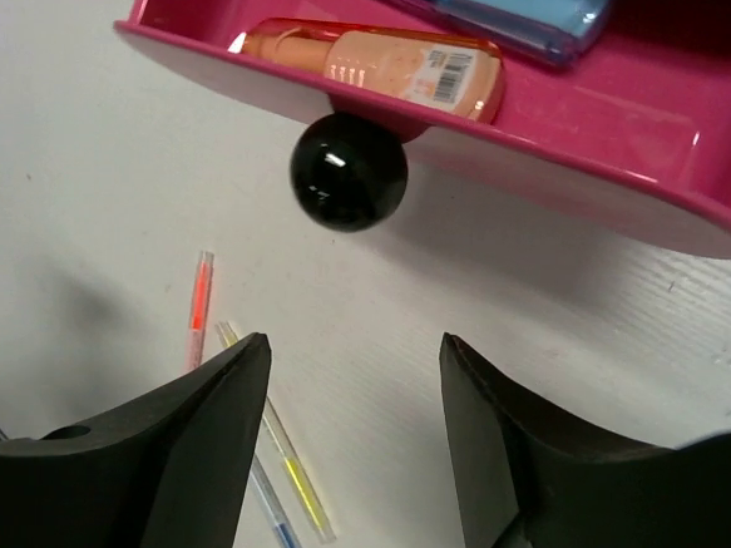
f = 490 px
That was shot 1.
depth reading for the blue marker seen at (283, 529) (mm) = 295
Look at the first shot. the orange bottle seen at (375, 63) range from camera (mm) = 135
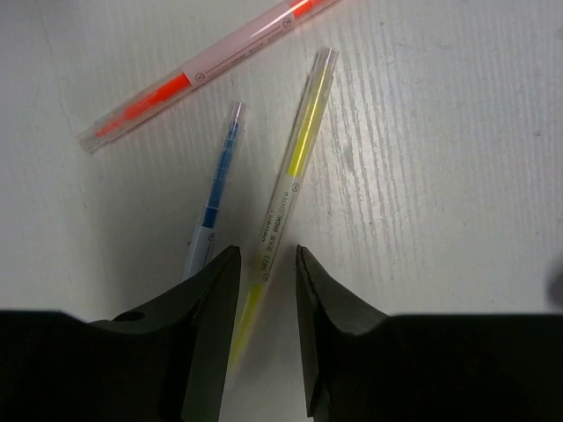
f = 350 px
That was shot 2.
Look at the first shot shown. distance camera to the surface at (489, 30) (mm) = 128
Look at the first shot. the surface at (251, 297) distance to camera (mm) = 327
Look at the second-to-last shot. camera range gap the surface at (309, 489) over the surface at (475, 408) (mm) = 192
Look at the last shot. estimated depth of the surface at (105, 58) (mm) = 141
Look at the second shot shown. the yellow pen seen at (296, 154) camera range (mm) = 143
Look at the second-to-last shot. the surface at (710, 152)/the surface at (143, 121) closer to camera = surface at (710, 152)
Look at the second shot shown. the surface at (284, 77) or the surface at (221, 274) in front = surface at (221, 274)
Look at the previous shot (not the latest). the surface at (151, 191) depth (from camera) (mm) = 375
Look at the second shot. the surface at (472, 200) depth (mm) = 151
